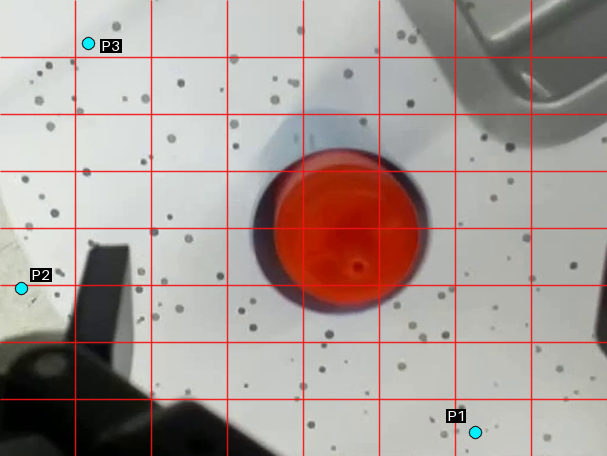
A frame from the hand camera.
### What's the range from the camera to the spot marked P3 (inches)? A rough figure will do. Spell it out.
eleven inches

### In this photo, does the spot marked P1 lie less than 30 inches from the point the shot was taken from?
yes

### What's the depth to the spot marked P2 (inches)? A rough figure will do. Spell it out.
thirty-five inches

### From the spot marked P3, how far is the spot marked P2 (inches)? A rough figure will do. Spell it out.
twenty-six inches

